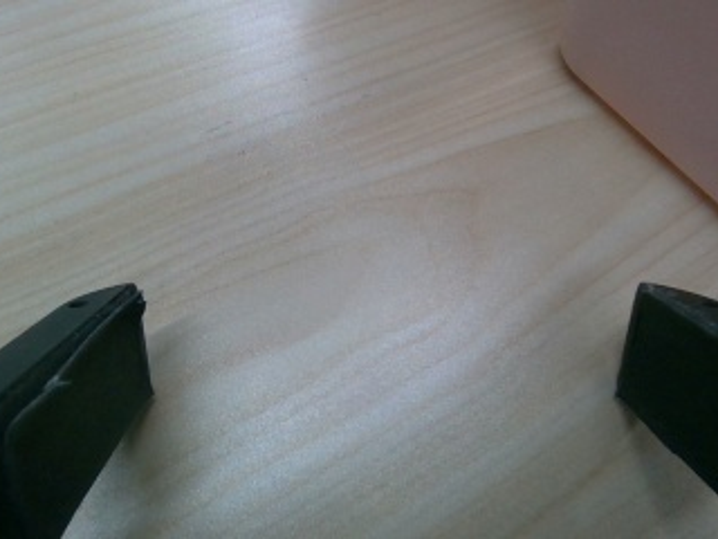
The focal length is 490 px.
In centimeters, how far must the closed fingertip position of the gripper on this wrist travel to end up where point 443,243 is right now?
2.1

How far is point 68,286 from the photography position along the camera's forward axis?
0.104 m

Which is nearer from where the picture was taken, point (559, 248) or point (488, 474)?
point (488, 474)

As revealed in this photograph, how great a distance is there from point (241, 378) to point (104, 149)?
0.071m

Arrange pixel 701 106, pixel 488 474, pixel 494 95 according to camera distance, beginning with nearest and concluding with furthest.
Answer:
pixel 488 474 < pixel 701 106 < pixel 494 95

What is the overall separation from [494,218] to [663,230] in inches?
1.58

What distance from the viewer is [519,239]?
116 mm

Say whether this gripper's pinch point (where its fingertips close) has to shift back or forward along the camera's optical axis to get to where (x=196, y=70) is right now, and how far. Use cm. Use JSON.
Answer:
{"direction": "forward", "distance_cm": 2.2}

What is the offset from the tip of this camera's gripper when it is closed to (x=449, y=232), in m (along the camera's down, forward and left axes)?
(-0.016, 0.002, -0.017)

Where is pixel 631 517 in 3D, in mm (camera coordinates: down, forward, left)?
(45, 90, -49)

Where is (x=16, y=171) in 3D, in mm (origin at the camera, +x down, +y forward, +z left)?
(-24, 117, 86)

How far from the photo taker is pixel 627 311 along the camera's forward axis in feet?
0.358

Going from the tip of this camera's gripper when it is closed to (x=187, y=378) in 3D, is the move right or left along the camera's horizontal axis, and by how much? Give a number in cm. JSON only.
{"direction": "left", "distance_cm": 3.9}

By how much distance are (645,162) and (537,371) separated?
0.217 feet

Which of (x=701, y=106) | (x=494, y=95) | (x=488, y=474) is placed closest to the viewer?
(x=488, y=474)

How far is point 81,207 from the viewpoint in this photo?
11.3 centimetres

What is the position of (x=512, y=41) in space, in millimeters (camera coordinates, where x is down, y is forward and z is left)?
(-68, 147, -46)

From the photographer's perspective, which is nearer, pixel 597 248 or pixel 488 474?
pixel 488 474

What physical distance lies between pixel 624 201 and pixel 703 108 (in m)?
0.025

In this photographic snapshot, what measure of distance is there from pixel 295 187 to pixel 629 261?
3.15 inches

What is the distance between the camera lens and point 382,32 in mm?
146

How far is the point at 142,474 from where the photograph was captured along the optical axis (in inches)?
3.48

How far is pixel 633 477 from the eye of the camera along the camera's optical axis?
0.093 meters

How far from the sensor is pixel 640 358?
0.085m

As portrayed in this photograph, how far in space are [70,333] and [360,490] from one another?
0.057 metres

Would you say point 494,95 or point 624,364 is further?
point 494,95

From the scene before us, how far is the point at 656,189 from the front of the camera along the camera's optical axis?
124 mm
